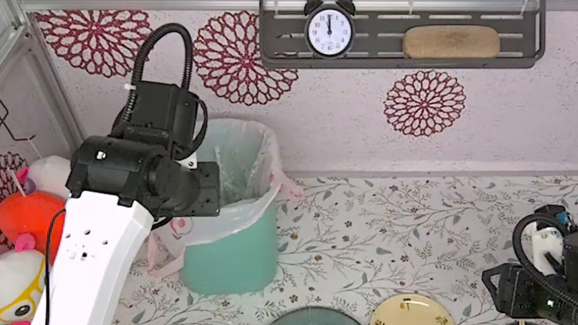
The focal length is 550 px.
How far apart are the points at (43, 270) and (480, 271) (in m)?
0.77
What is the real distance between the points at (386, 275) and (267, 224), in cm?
32.0
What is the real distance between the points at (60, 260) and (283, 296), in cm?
60.0
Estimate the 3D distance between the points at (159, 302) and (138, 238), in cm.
56.7
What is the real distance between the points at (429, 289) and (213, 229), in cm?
44.0
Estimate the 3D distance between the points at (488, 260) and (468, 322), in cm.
15.1
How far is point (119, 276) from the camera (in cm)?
49.3
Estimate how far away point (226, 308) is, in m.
1.02
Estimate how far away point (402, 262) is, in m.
1.09
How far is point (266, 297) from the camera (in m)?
1.04
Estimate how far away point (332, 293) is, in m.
1.05
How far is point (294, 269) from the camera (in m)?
1.08
